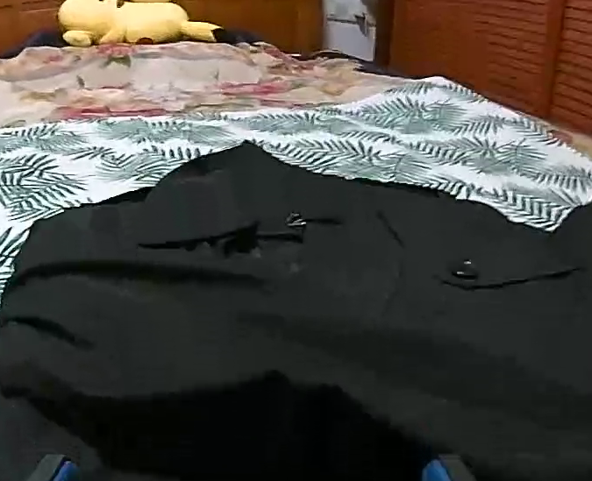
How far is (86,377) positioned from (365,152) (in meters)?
0.514

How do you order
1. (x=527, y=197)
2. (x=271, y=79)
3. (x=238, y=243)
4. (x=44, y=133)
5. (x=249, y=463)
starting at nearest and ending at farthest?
(x=249, y=463) → (x=238, y=243) → (x=527, y=197) → (x=44, y=133) → (x=271, y=79)

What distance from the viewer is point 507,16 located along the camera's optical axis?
1.142 m

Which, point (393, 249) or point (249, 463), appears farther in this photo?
point (393, 249)

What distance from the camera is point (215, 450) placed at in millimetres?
192

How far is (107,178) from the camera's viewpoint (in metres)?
0.519

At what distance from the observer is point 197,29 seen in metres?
1.441

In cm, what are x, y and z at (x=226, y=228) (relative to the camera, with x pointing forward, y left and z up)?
(38.4, 4.9, 0.9)

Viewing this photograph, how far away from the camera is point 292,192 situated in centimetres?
46.5

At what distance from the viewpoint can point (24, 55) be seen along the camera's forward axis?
1.210 m

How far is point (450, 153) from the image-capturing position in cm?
69.5

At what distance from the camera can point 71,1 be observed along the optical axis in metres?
1.338

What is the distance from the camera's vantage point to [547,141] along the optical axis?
0.714 metres

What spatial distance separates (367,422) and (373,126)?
674 millimetres

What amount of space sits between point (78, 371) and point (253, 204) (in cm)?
25.1

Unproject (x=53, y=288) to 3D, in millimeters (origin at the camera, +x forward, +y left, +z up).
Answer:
(268, 128, -23)

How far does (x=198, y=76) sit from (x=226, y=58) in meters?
0.137

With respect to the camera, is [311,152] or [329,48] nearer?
[311,152]

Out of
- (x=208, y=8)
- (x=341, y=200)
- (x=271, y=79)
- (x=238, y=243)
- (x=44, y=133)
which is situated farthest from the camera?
(x=208, y=8)

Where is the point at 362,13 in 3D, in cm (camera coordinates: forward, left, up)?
(190.8, -25.9, 86.0)

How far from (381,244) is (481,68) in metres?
1.046

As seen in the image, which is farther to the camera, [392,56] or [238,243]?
[392,56]

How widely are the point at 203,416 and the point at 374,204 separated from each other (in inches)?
11.79
